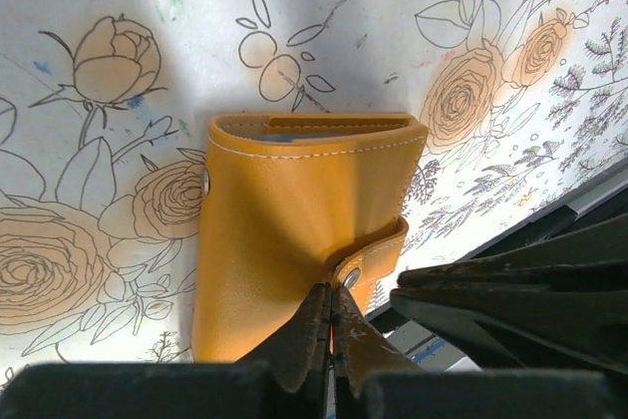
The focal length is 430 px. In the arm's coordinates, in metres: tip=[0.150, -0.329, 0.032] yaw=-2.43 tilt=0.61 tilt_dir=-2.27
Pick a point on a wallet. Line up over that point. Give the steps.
Wallet: at (308, 174)
Going straight down, the gripper lands at: (297, 255)
Offset right in the image ≈ -0.005 m, ignoring height (the point only appears right of the landing spot because of the viewpoint)
Offset up in the image ≈ 0.052 m
Image right, in the arm's axes = (cos(yaw), sin(yaw)) = (cos(-2.43), sin(-2.43)) = (-0.757, -0.653)
Image up, in the arm's axes = (-sin(yaw), cos(yaw)) = (0.653, -0.757)
Move = offset right * image right + offset up * image up = -0.005 * (-0.757, -0.653) + 0.052 * (0.653, -0.757) = (0.038, -0.036) m
New position = tip + move = (0.150, -0.329) + (0.038, -0.036) = (0.188, -0.365) m
Distance to move = sqrt(0.038^2 + (-0.036)^2) = 0.052 m
Lined up to begin with (within 0.02 m)? 0.052 >= 0.02, so no
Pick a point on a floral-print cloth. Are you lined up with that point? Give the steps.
Floral-print cloth: at (71, 87)
Going straight down, the gripper lands at: (297, 255)
Offset right in the image ≈ -0.049 m
Offset up in the image ≈ 0.079 m
Image right, in the arm's axes = (cos(yaw), sin(yaw)) = (cos(-2.43), sin(-2.43)) = (-0.757, -0.653)
Image up, in the arm's axes = (-sin(yaw), cos(yaw)) = (0.653, -0.757)
Move = offset right * image right + offset up * image up = -0.049 * (-0.757, -0.653) + 0.079 * (0.653, -0.757) = (0.089, -0.028) m
New position = tip + move = (0.150, -0.329) + (0.089, -0.028) = (0.239, -0.357) m
Distance to move = sqrt(0.089^2 + (-0.028)^2) = 0.093 m
Lined up (within 0.02 m)? 0.093 >= 0.02, so no
